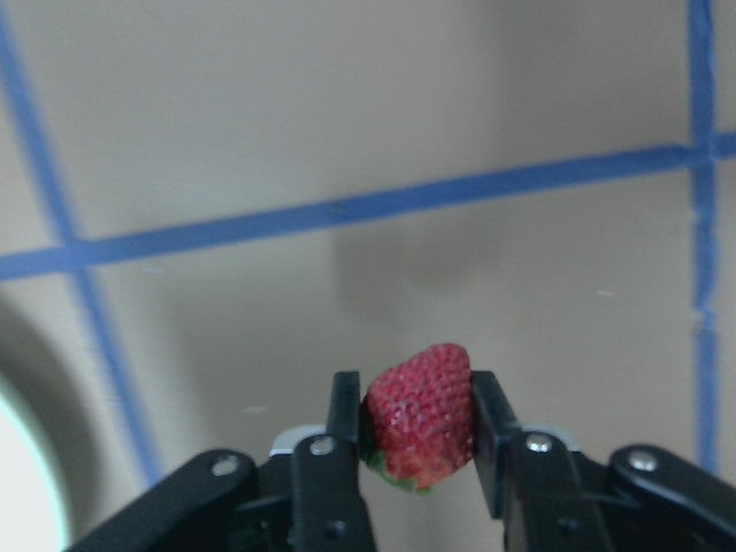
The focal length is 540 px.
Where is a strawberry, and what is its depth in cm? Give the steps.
Position in the image: (418, 405)
Opposite edges: (418, 354), (418, 490)
Apparent span = 490 − 354 = 136 px
Real span ≈ 3.6 cm
Distance from the camera = focal length × real span / apparent span = 540 × 3.6 / 136 = 14.3 cm
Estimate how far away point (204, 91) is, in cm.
17.2
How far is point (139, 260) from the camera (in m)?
0.186
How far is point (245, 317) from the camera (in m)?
0.193
